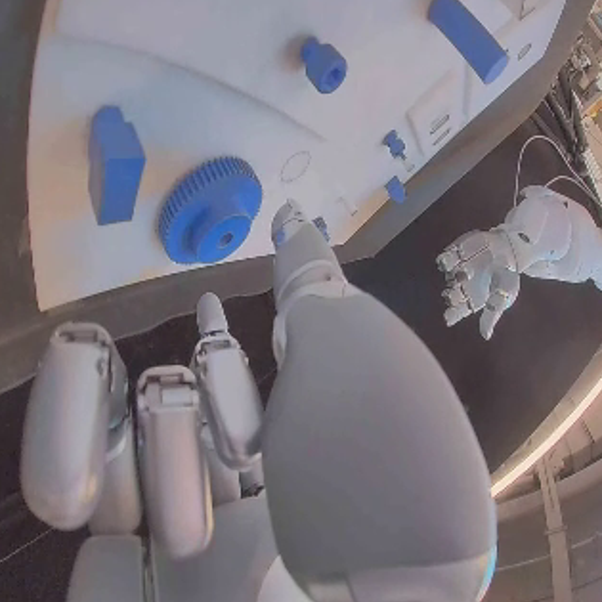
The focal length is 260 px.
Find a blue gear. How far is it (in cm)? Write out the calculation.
Location: (211, 209)
Edges: (162, 245), (259, 180)
Size in the image = √((259 − 162)² + (245 − 180)²) = 117 px
Actual size ≈ 5.7 cm
Depth = focal length × actual size / size in the image = 260 × 5.7 / 117 = 12.7 cm
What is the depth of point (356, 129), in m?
0.15
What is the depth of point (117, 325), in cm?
18.8
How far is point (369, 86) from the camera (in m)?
0.12
